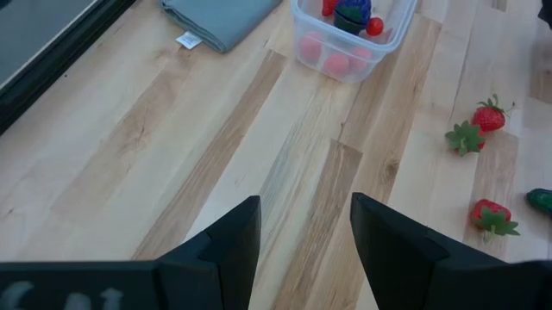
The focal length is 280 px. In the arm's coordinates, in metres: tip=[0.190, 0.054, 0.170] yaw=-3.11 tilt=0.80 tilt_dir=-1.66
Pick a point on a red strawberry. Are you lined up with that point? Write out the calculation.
Red strawberry: at (489, 214)
Going straight down, the gripper lands at: (268, 256)
Error right in the picture ≈ 0.223 m
Error up in the picture ≈ 0.038 m
Picture right, in the arm's axes = (cos(yaw), sin(yaw)) = (cos(-3.11), sin(-3.11)) = (-1.000, -0.032)
Picture up, in the arm's axes = (-sin(yaw), cos(yaw)) = (0.032, -1.000)
Move = error right * picture right + error up * picture up = 0.223 * (-1.000, -0.032) + 0.038 * (0.032, -1.000) = (-0.222, -0.045) m
Goal = tip + move = (0.190, 0.054) + (-0.222, -0.045) = (-0.032, 0.009) m
Length of the move = sqrt((-0.222)^2 + (-0.045)^2) = 0.227 m
Lined up (within 0.02 m)? 0.227 >= 0.02, so no
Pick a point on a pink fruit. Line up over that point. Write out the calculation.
Pink fruit: at (336, 65)
Going straight down, the gripper lands at: (268, 256)
Error right in the picture ≈ 0.074 m
Error up in the picture ≈ 0.209 m
Picture right, in the arm's axes = (cos(yaw), sin(yaw)) = (cos(-3.11), sin(-3.11)) = (-1.000, -0.032)
Picture up, in the arm's axes = (-sin(yaw), cos(yaw)) = (0.032, -1.000)
Move = error right * picture right + error up * picture up = 0.074 * (-1.000, -0.032) + 0.209 * (0.032, -1.000) = (-0.067, -0.211) m
Goal = tip + move = (0.190, 0.054) + (-0.067, -0.211) = (0.123, -0.157) m
Length of the move = sqrt((-0.067)^2 + (-0.211)^2) = 0.221 m
Lined up to begin with (within 0.02 m)? 0.221 >= 0.02, so no
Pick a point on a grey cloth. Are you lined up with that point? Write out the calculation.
Grey cloth: at (221, 21)
Going straight down, the gripper lands at: (268, 256)
Error right in the picture ≈ -0.067 m
Error up in the picture ≈ 0.282 m
Picture right, in the arm's axes = (cos(yaw), sin(yaw)) = (cos(-3.11), sin(-3.11)) = (-1.000, -0.032)
Picture up, in the arm's axes = (-sin(yaw), cos(yaw)) = (0.032, -1.000)
Move = error right * picture right + error up * picture up = -0.067 * (-1.000, -0.032) + 0.282 * (0.032, -1.000) = (0.076, -0.280) m
Goal = tip + move = (0.190, 0.054) + (0.076, -0.280) = (0.266, -0.226) m
Length of the move = sqrt(0.076^2 + (-0.280)^2) = 0.290 m
Lined up (within 0.02 m)? 0.290 >= 0.02, so no
